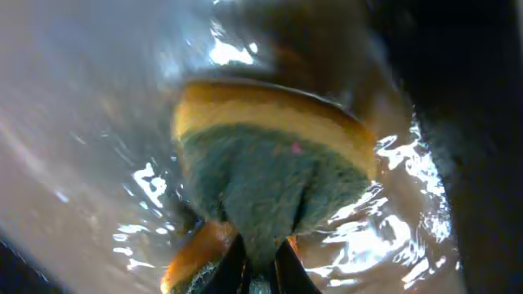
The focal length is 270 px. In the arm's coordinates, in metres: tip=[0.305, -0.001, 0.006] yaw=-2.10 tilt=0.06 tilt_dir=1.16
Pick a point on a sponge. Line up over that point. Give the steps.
Sponge: pixel (270, 172)
Going straight down, the gripper lands at: (258, 243)
Error right in the image ≈ 0.003 m
Error up in the image ≈ 0.028 m
Image right, in the arm's axes = (cos(yaw), sin(yaw)) = (cos(-2.10), sin(-2.10)) = (-0.505, -0.863)
Image up, in the arm's axes = (-sin(yaw), cos(yaw)) = (0.863, -0.505)
Move = error right × image right + error up × image up = 0.003 × (-0.505, -0.863) + 0.028 × (0.863, -0.505) = (0.023, -0.017) m
Target = tip + move = (0.305, -0.001) + (0.023, -0.017) = (0.328, -0.018) m
Distance to move = √(0.023² + (-0.017)²) = 0.029 m
Lined up before moving (within 0.02 m)? 0.029 ≥ 0.02, so no
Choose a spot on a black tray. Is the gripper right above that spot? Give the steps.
Black tray: pixel (470, 122)
Going straight down, the gripper lands at: (258, 243)
Error right in the image ≈ 0.065 m
Error up in the image ≈ 0.044 m
Image right, in the arm's axes = (cos(yaw), sin(yaw)) = (cos(-2.10), sin(-2.10)) = (-0.505, -0.863)
Image up, in the arm's axes = (-sin(yaw), cos(yaw)) = (0.863, -0.505)
Move = error right × image right + error up × image up = 0.065 × (-0.505, -0.863) + 0.044 × (0.863, -0.505) = (0.005, -0.078) m
Target = tip + move = (0.305, -0.001) + (0.005, -0.078) = (0.310, -0.079) m
Distance to move = √(0.005² + (-0.078)²) = 0.078 m
Lined up (within 0.02 m)? 0.078 ≥ 0.02, so no
